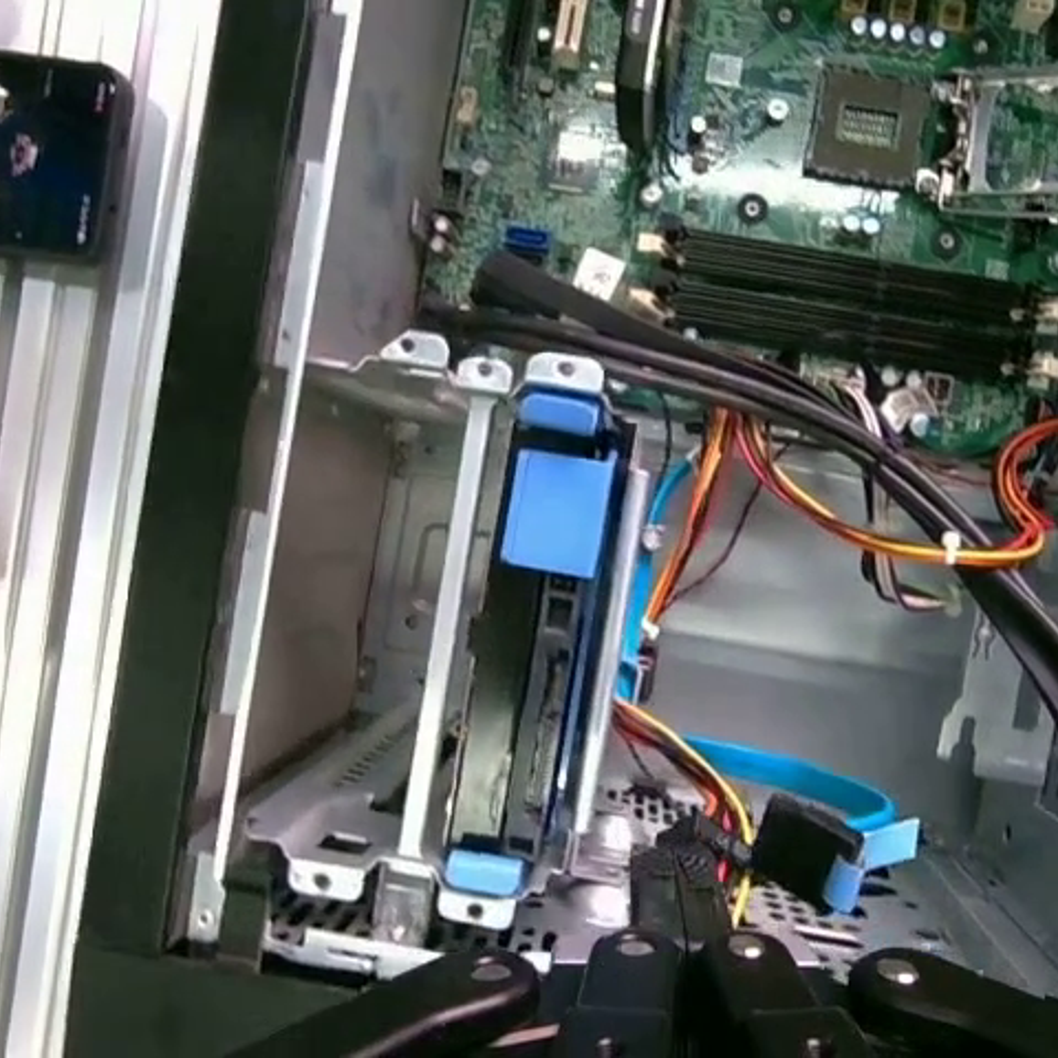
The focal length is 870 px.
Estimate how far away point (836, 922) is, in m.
0.253
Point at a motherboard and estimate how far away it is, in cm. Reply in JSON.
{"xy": [869, 186], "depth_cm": 33.1}
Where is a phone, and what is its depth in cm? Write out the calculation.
Location: (20, 133)
Edge pixels: (6, 255), (27, 55)
Size in pixels = sqrt((27 - 6)^2 + (255 - 55)^2) = 201 px
Physical size: about 8.0 cm
Distance from the camera = focal length * physical size / size in pixels = 870 * 8.0 / 201 = 34.6 cm
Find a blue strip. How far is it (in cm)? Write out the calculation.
Location: (472, 871)
Edge pixels: (445, 868), (524, 880)
Size in pixels = sqrt((524 - 445)^2 + (880 - 868)^2) = 80 px
Physical size: about 1.8 cm
Distance from the camera = focal length * physical size / size in pixels = 870 * 1.8 / 80 = 19.6 cm
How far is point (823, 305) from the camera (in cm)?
32.7
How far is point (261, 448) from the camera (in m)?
0.185
